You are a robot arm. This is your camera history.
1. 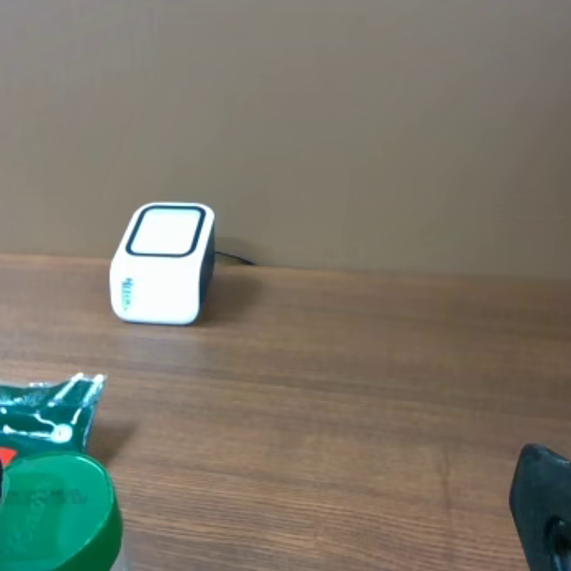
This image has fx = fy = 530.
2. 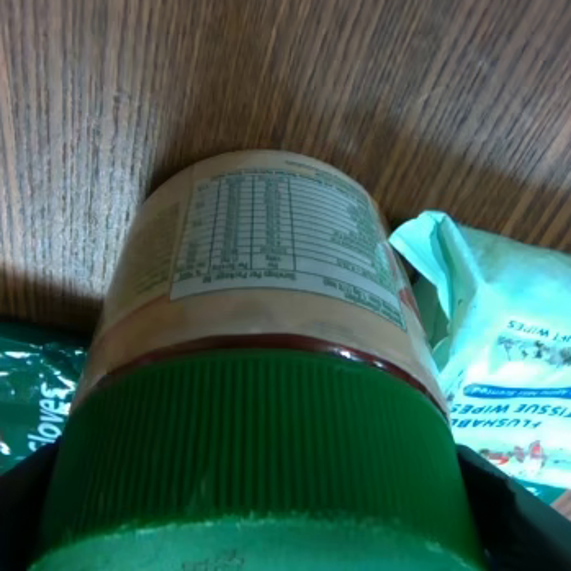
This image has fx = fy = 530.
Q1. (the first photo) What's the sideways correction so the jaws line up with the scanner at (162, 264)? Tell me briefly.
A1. For the scanner at (162, 264): 94 mm left.

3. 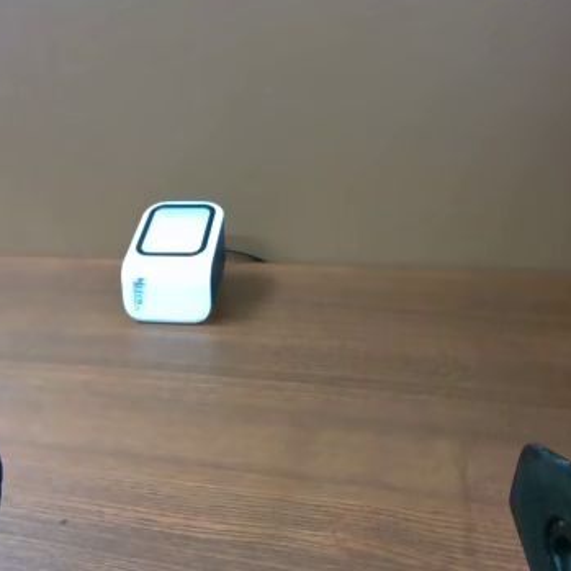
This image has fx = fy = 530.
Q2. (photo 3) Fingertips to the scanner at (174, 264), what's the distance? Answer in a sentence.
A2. The fingertips are 423 mm from the scanner at (174, 264).

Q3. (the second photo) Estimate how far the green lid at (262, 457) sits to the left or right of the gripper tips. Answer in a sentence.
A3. My estimate is 1 mm right.

